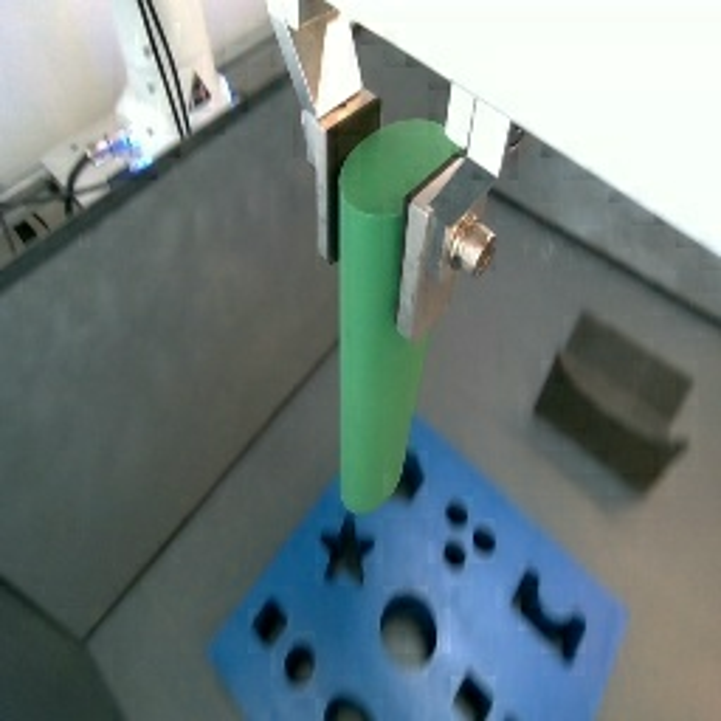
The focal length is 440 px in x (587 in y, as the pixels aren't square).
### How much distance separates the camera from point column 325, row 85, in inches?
4.9 in

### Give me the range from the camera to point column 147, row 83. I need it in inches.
22.2 in

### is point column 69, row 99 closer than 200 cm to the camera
yep

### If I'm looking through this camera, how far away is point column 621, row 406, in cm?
46.9 cm

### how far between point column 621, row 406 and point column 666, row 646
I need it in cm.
17.8 cm

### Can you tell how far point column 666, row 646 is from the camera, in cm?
36.7 cm

